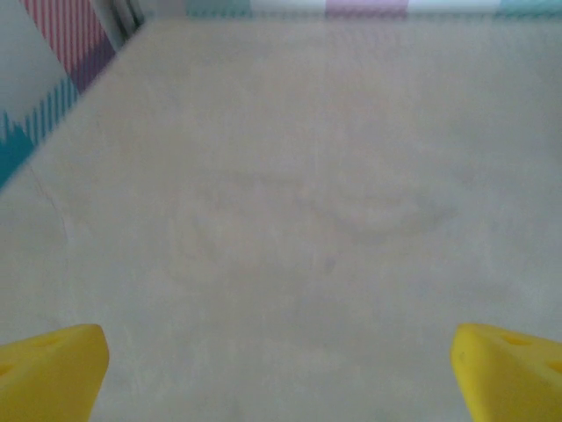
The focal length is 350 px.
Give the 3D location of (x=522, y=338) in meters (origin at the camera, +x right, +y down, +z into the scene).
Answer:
(0.057, 0.029, 0.079)

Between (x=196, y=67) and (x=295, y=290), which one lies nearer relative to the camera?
(x=295, y=290)

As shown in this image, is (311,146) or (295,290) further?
(311,146)

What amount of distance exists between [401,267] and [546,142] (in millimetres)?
145

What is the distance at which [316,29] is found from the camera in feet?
1.161

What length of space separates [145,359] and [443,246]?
6.88 inches

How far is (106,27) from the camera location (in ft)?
1.389

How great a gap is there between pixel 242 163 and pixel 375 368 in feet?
0.519

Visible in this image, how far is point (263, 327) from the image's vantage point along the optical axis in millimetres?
181

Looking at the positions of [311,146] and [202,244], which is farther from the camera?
[311,146]

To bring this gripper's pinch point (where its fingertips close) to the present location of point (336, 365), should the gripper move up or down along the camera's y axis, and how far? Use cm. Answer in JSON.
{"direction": "down", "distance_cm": 3.9}

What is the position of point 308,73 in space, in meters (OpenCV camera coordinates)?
(0.029, -0.125, 0.309)

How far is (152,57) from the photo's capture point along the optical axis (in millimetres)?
354

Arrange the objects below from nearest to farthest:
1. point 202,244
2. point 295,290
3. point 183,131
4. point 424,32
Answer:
point 295,290
point 202,244
point 183,131
point 424,32

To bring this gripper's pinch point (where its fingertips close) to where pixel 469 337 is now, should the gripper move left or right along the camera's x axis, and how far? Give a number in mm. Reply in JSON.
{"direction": "right", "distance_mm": 47}

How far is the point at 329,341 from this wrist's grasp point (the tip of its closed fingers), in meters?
0.090

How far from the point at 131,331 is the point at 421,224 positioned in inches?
6.99

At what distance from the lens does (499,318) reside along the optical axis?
17.1cm

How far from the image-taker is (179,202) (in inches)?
9.33

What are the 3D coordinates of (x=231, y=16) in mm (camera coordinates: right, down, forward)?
(-52, -230, 402)

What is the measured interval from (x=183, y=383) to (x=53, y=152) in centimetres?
22.4

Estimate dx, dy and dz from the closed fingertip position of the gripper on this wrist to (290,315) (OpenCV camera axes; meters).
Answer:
(0.007, 0.020, 0.091)

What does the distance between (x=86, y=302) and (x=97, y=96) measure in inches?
8.37

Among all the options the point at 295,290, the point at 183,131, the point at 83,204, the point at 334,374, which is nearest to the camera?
the point at 334,374

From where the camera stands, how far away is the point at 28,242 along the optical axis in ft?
0.756

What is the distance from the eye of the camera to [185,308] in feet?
0.629

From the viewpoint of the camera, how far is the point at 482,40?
0.313 meters
